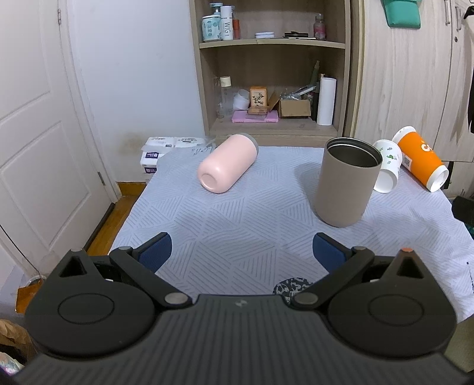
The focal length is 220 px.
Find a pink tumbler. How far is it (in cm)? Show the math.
Position in the image: (218, 173)
Endpoints: (215, 149), (241, 175)
Size in pixels = sqrt((241 - 215)**2 + (175 - 149)**2) = 37 px
True size ~ 5.7 cm
Distance = focal length * true size / size in pixels = 220 * 5.7 / 37 = 33.9 cm
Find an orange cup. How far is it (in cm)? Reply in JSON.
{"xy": [423, 163], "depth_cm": 30.9}
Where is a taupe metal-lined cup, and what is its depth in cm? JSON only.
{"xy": [351, 197], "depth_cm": 23.8}
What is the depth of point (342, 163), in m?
0.222
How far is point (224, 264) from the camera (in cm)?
24.0
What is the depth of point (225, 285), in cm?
21.7
